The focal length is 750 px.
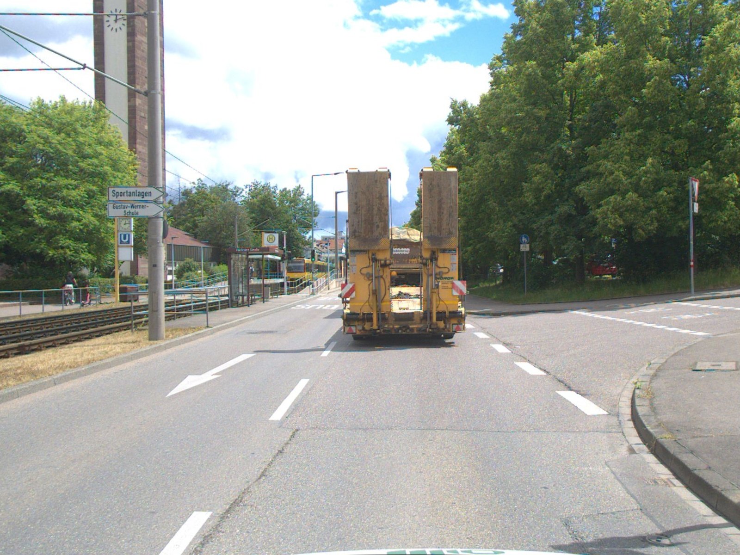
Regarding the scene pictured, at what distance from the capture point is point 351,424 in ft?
25.0

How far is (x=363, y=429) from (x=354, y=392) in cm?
210

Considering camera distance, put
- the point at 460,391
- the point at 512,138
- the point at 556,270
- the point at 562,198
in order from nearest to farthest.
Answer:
the point at 460,391 < the point at 562,198 < the point at 512,138 < the point at 556,270

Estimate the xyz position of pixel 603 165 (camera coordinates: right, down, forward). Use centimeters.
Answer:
(875, -399, 2754)

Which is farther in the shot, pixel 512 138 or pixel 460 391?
pixel 512 138

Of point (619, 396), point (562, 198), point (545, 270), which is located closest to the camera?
point (619, 396)

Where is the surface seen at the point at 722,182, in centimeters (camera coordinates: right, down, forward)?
(1206, -310, 2498)

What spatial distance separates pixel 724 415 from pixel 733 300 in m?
16.0

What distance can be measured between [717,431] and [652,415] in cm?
95

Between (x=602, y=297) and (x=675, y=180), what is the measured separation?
5.00m

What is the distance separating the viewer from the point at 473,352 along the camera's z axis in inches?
554

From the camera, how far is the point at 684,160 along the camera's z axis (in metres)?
31.0

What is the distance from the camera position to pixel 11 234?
39.3 meters

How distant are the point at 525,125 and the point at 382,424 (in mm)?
26870

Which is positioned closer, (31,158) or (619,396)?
(619,396)

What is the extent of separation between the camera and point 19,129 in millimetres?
40852

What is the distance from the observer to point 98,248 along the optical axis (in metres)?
42.6

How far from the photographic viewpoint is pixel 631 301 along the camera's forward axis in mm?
24811

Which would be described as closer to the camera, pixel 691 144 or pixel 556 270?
pixel 691 144

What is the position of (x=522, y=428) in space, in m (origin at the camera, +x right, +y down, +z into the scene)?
(1.53, 1.44, 7.39)

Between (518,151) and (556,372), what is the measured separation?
76.3ft

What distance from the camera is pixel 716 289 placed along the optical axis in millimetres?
24917

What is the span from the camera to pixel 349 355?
13825 millimetres
